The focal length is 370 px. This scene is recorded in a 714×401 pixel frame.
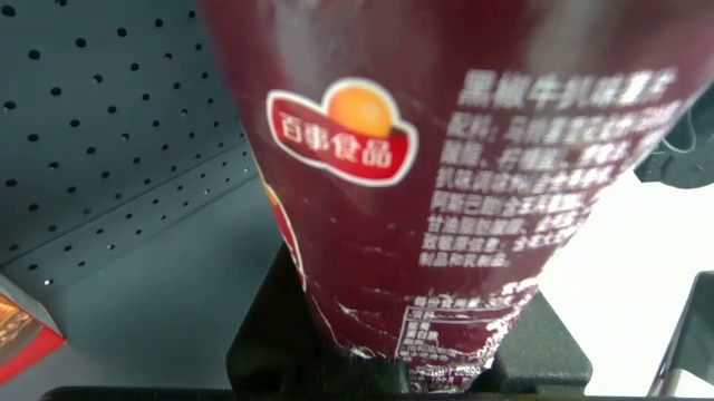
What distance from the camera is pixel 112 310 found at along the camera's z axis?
0.291 m

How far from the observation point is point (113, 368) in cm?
26.2

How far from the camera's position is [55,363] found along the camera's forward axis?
25.7 cm

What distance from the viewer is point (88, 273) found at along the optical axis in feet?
0.998

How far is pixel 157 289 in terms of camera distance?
1.015 feet

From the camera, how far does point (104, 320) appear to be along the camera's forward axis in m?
0.284

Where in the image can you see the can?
(447, 191)
